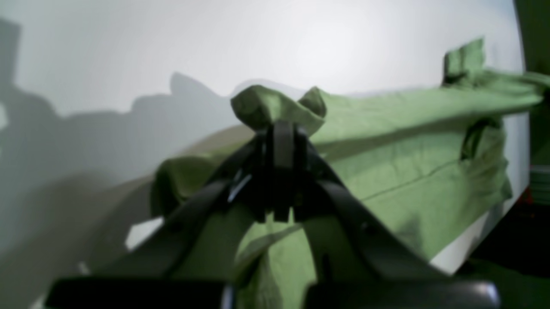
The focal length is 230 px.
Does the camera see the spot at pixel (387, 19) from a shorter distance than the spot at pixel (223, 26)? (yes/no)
No.
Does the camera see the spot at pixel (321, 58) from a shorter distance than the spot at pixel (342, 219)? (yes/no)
No.
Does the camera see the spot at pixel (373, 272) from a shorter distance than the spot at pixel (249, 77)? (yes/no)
Yes.
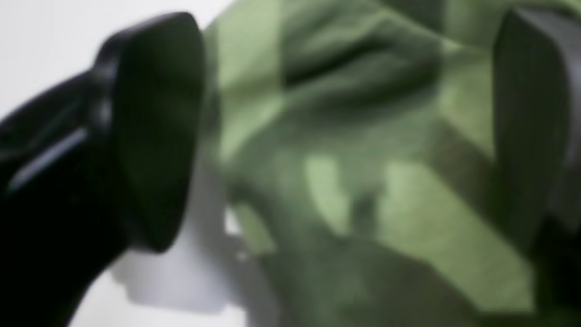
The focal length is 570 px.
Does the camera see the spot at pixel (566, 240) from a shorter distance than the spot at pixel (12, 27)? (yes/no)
Yes.
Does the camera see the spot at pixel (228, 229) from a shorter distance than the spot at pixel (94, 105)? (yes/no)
No.
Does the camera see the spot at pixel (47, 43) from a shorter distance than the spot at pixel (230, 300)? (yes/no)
No.
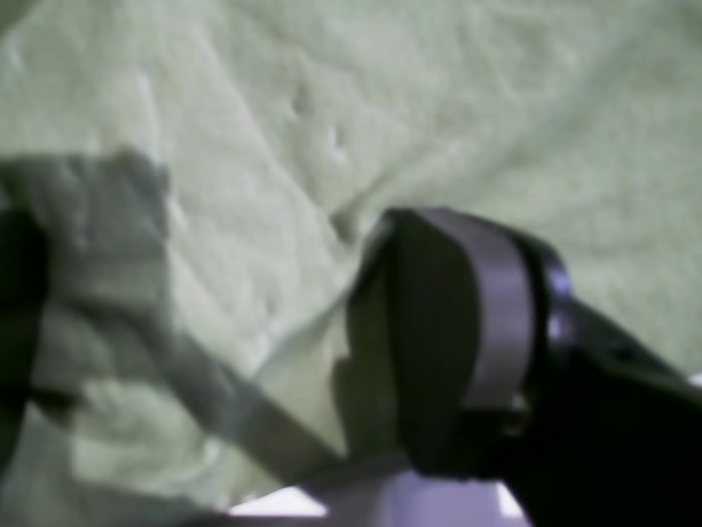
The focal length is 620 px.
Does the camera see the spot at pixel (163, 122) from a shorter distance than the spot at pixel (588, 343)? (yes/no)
No.
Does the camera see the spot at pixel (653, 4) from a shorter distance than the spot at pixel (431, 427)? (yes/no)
No.
